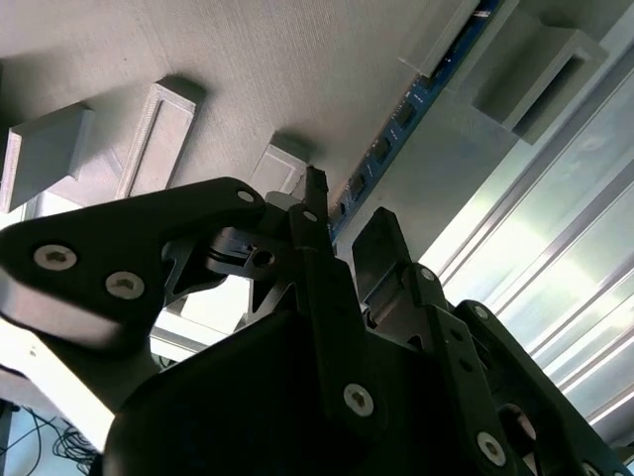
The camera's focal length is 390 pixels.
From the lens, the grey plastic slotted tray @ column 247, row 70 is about six inches away.
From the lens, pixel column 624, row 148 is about seven inches away.
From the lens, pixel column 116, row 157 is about seven inches away.
